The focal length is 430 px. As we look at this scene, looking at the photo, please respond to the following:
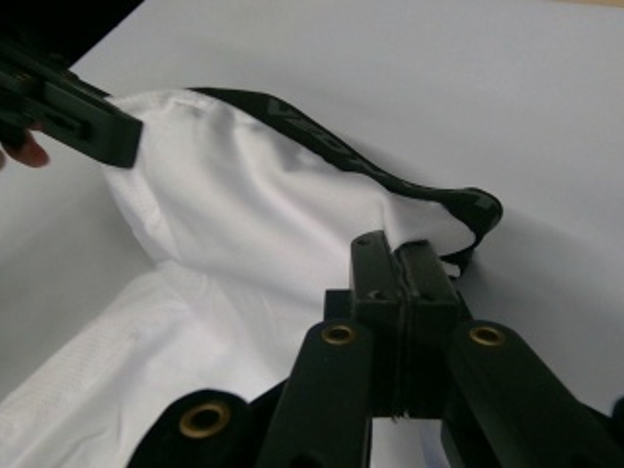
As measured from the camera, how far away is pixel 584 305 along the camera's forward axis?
0.506 ft

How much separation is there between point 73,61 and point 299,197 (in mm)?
585

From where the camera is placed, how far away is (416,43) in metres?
0.282

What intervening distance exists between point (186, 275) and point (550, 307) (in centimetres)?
18.0

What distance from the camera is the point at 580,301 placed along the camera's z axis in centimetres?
15.6

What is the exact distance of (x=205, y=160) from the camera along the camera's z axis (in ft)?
0.527

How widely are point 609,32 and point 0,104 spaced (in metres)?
0.299

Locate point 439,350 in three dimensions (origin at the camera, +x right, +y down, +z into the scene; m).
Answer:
(0.023, 0.021, 0.075)

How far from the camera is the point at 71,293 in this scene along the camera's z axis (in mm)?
294

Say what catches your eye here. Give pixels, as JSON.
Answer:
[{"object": "waist", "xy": [344, 155]}, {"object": "black band", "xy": [322, 137]}]

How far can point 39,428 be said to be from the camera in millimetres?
230

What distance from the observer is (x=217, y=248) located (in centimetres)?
16.4

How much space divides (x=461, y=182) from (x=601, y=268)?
7.4 cm

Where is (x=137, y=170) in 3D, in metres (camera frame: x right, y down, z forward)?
(-0.076, -0.028, 0.191)

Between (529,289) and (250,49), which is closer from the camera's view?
(529,289)

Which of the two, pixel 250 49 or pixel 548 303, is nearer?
pixel 548 303

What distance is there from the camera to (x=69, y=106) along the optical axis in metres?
0.186

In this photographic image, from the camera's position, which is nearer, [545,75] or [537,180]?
[537,180]
